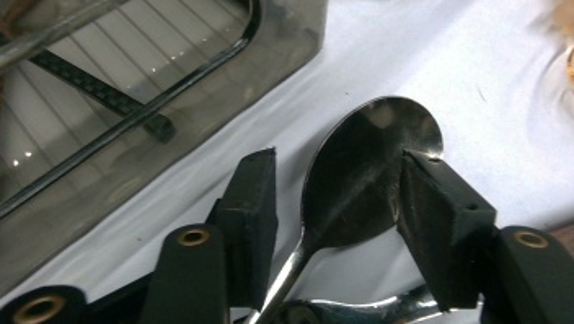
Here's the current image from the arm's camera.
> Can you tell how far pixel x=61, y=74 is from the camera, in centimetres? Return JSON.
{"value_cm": 11.9}
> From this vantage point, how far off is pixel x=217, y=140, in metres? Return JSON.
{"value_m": 0.122}
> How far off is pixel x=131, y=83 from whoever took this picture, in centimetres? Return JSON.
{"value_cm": 13.0}
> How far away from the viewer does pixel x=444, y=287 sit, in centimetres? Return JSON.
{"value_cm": 6.8}
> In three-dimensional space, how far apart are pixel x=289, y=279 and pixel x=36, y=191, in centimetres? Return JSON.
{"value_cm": 6.7}
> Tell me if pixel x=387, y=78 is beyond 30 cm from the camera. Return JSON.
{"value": false}
